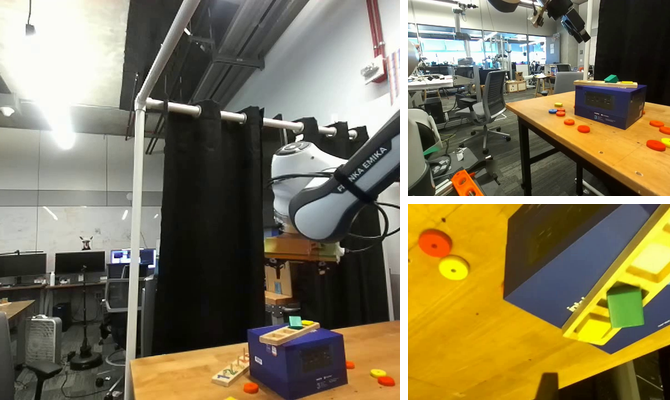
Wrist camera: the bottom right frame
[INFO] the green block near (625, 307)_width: 32 millimetres
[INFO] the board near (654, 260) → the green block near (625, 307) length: 49 millimetres
